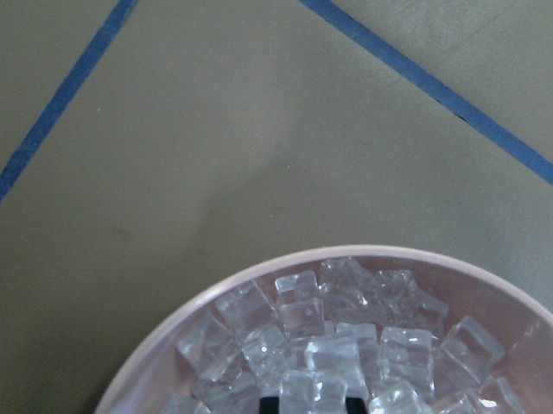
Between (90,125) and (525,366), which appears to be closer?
(525,366)

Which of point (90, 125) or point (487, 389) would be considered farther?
point (90, 125)

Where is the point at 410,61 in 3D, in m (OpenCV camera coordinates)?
(0.077, -0.084, 0.231)

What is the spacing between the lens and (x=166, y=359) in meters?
0.182

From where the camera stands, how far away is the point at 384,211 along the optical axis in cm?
23.5

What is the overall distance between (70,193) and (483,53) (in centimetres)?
25.3

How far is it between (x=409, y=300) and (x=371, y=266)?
2.5 cm

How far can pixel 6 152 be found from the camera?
228 mm

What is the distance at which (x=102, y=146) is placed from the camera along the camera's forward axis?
0.752 feet

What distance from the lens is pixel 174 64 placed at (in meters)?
0.228

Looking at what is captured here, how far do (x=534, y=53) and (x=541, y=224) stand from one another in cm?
10.1

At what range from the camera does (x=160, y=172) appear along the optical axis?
23.1 cm

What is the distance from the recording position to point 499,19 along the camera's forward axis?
0.231 m

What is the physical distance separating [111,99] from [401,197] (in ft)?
0.580

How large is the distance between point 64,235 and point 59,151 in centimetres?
4.8

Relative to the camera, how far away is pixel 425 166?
0.235m

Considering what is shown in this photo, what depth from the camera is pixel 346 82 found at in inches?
9.09

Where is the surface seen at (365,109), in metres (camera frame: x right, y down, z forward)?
(0.051, -0.056, 0.232)

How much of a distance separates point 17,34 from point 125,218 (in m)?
0.120

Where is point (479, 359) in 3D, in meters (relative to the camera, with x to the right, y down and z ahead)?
(0.095, 0.072, 0.187)
